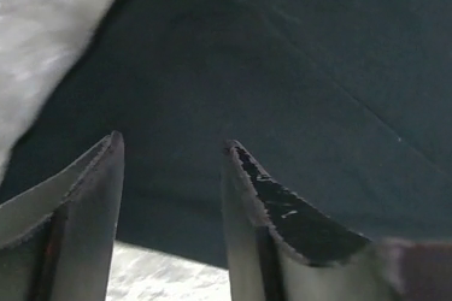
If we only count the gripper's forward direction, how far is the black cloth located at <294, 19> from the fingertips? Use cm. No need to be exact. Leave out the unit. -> 10
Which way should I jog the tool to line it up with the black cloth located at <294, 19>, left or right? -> right
